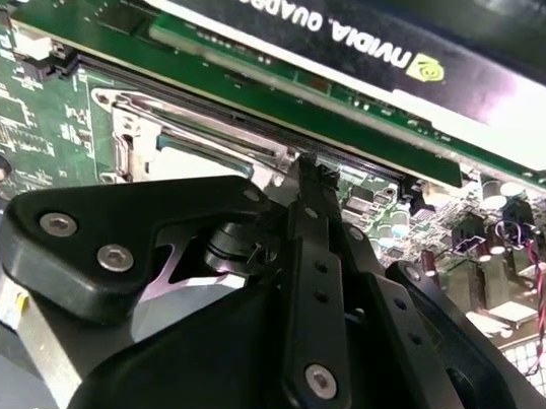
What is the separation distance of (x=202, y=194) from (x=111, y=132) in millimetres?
96

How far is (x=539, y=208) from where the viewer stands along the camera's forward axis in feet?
0.535

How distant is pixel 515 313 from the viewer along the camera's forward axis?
17.9 centimetres

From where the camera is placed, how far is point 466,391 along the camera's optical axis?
92 mm

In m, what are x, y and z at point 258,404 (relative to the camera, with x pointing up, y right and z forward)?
(-0.031, -0.002, 0.062)

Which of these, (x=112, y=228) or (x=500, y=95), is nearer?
(x=500, y=95)

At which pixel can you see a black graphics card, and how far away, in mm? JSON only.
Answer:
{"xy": [360, 38], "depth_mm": 52}

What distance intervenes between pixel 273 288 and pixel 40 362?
0.046 m

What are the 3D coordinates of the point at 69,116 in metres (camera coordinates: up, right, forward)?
(0.039, -0.090, 0.177)

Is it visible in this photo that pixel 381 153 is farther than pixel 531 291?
No

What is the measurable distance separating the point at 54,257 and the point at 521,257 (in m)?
0.185

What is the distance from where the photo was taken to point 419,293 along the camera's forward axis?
11.1 cm

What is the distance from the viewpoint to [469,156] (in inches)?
2.37

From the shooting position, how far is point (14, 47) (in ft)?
0.504

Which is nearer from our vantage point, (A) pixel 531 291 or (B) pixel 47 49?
(B) pixel 47 49

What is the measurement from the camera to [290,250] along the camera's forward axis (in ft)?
0.313

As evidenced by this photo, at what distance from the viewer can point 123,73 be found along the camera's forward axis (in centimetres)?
14.6

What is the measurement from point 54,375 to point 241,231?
0.183 feet
